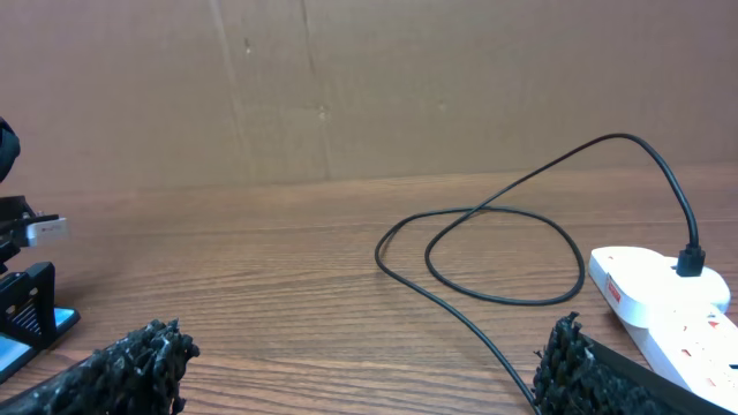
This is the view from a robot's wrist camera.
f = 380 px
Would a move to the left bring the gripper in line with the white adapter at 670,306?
No.
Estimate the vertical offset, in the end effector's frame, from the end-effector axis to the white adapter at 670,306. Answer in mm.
Down by 103 millimetres.
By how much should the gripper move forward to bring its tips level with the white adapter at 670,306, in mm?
About 140 millimetres.
